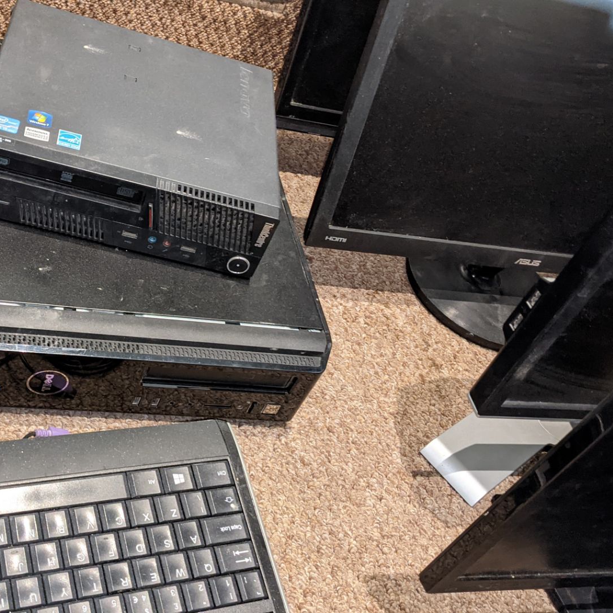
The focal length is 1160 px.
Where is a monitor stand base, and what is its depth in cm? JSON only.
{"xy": [470, 295], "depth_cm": 126.5}
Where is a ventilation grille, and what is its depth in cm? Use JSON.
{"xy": [120, 348], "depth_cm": 99.2}
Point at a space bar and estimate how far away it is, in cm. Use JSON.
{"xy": [41, 496], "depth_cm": 89.9}
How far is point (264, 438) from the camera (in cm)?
107.5
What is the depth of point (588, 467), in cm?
80.2
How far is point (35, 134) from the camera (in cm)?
100.8
